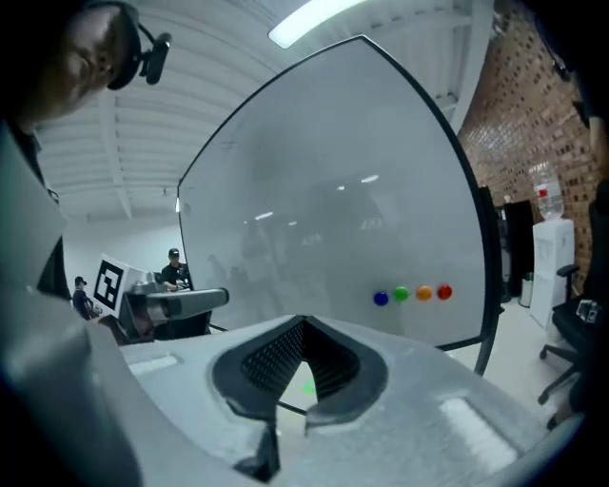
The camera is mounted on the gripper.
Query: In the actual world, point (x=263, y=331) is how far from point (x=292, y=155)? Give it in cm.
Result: roughly 37.0 centimetres
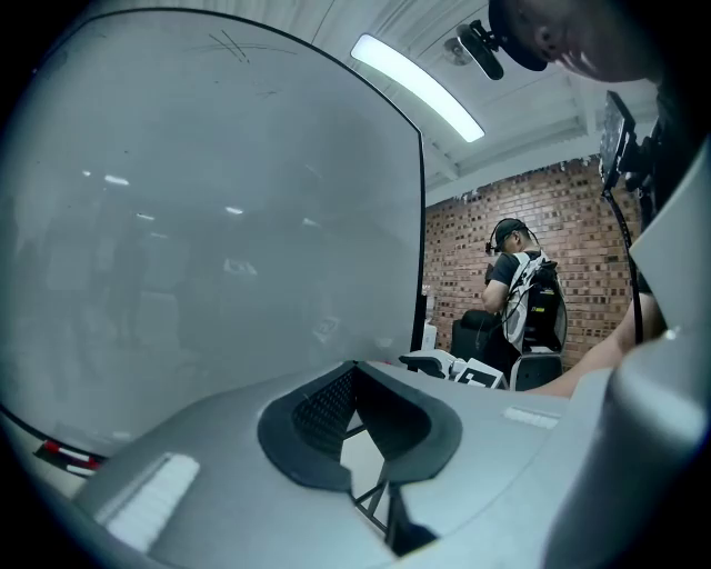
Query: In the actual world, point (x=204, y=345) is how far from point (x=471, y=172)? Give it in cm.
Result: roughly 261.0 centimetres
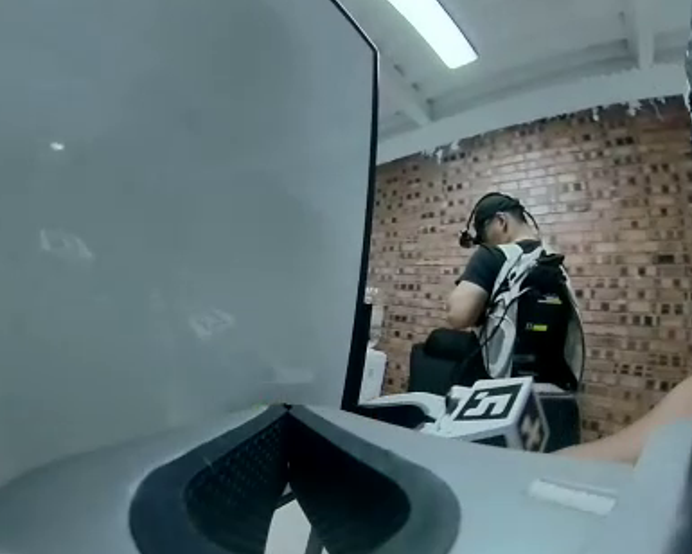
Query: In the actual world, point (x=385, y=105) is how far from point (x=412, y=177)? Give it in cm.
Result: roughly 73.3 centimetres
